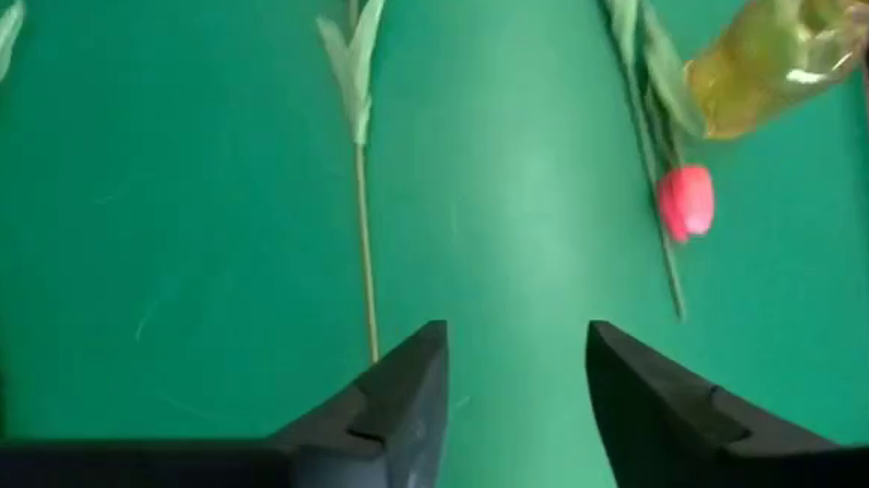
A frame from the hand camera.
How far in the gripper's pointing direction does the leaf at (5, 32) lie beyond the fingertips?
10in

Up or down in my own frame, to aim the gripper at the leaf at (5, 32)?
Up

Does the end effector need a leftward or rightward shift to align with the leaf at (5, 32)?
Left

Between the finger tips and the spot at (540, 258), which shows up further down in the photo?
The finger tips

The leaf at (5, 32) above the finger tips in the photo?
Yes

